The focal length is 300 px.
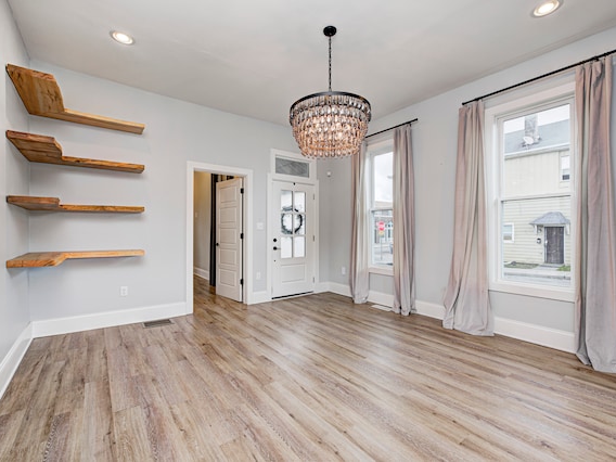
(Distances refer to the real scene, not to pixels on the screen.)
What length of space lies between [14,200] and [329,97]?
2727mm

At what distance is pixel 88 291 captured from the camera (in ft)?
11.7

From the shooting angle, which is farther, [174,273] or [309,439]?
[174,273]

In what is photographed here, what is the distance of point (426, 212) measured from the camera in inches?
167

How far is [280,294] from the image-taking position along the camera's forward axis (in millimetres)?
5226

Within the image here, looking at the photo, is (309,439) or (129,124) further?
(129,124)

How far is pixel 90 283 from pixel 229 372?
2.27 metres

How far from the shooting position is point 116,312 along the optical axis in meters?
3.74

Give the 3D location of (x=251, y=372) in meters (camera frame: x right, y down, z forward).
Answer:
(-0.48, 1.20, 2.56)

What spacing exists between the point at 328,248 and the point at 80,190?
391 centimetres

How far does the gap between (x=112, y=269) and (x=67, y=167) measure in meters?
1.28

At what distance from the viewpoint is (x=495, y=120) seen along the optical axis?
141 inches

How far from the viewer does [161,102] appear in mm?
4087

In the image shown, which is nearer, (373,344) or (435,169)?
(373,344)

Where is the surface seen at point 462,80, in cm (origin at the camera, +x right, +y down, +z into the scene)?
(190, -185, 371)

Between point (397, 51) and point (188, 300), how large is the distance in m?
4.02

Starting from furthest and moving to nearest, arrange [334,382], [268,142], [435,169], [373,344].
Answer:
[268,142] → [435,169] → [373,344] → [334,382]

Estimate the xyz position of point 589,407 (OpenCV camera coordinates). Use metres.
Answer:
(1.92, 1.20, 2.06)

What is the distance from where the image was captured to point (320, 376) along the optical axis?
249 cm

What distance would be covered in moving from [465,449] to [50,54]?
494 centimetres

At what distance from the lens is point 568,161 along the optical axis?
3.06m

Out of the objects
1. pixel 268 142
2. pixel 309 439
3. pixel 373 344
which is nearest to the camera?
pixel 309 439

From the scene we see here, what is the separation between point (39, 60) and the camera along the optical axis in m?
3.29
